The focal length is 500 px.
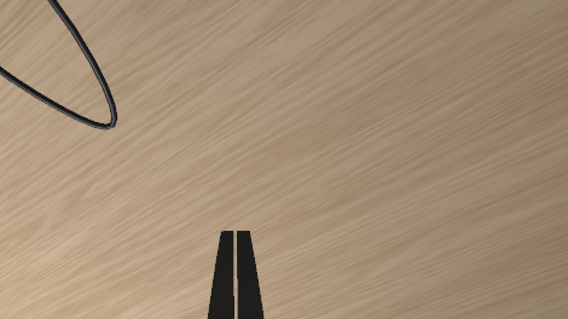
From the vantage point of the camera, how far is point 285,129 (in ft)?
0.925

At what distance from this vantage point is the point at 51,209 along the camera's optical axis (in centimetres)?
31.3

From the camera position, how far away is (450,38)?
25.2cm

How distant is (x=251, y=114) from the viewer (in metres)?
0.274

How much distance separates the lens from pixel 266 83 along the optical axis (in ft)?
0.860

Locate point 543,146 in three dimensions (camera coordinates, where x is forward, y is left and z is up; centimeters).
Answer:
(29.9, -14.8, 0.7)

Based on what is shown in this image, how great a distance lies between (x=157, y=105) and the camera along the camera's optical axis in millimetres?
267

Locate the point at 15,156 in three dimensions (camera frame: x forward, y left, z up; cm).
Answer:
(28.4, 15.9, 0.2)

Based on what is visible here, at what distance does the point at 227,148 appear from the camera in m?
0.288

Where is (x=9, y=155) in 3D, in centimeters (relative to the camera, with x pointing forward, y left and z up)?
(28.3, 16.2, 0.2)

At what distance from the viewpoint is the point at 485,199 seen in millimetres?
325

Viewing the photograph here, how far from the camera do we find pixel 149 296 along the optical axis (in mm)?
376
